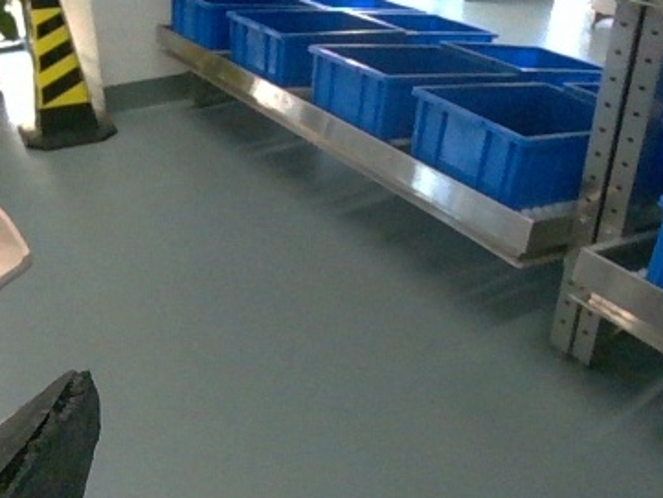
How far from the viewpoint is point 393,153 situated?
1801 mm

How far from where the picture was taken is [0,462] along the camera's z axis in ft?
0.259

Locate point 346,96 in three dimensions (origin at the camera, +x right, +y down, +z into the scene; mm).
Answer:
(40, -408, 1956)

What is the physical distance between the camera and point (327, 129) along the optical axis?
2.030 metres

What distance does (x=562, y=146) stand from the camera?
150.1 centimetres

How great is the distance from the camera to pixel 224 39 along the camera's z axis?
256.1 centimetres

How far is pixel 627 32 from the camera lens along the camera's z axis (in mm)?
1313

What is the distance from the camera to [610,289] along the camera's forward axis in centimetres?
135.7

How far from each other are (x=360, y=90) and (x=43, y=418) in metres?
1.856

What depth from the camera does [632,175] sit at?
4.577 ft

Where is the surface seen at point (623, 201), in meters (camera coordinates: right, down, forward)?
(0.567, -0.094, 1.425)

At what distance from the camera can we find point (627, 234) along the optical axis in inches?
57.56

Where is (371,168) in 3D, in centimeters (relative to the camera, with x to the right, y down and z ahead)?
(10.4, -20.9, 188.5)
